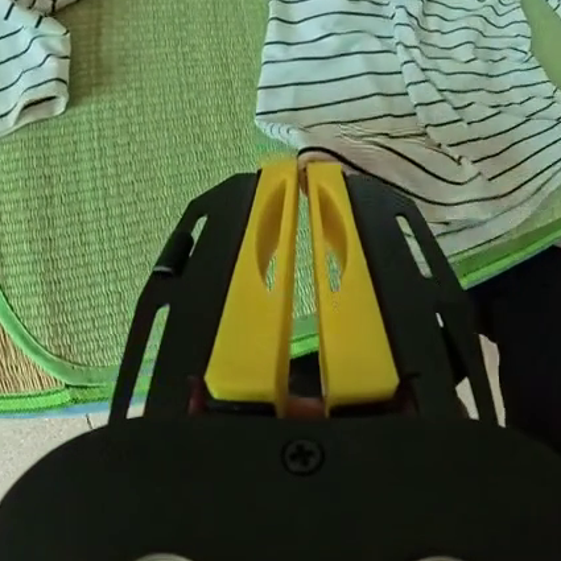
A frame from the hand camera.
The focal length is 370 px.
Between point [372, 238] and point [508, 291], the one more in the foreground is point [372, 238].
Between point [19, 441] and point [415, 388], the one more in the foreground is point [415, 388].
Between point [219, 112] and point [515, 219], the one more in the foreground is point [219, 112].
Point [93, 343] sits 24 cm from the camera.
